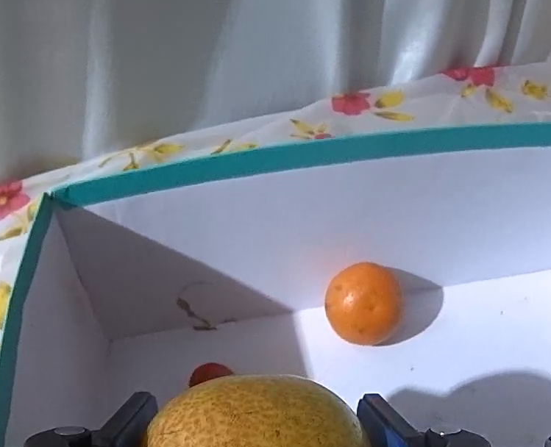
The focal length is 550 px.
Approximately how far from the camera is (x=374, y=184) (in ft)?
0.852

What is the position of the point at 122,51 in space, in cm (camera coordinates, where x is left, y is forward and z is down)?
(11.1, 38.1, -12.8)

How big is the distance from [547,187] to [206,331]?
0.206 meters

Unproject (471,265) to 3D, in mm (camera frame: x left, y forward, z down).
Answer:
(-115, 307, 23)

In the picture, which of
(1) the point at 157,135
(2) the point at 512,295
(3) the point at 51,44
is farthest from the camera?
(1) the point at 157,135

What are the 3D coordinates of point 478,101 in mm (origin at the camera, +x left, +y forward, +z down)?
(-188, 480, -115)

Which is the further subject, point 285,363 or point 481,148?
point 285,363

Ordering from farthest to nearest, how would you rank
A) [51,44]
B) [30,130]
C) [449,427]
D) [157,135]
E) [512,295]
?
[157,135] > [30,130] > [51,44] > [512,295] > [449,427]

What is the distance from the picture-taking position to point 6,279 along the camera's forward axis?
342mm

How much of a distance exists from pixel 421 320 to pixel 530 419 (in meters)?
0.084

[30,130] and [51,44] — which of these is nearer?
[51,44]

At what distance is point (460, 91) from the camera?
0.490 metres

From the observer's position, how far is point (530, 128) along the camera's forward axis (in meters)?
0.251

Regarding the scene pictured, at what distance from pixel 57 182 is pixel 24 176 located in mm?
31

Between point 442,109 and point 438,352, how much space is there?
261 millimetres

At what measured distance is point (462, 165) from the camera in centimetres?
25.9

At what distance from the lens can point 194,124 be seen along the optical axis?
0.458m

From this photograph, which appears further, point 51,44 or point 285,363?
point 51,44

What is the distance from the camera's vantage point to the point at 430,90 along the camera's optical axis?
1.603 feet

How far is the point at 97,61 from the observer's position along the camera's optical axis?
37.4cm

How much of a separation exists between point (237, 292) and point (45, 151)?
21.6 centimetres

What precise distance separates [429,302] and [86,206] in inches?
7.69

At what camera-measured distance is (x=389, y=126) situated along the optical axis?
449 mm
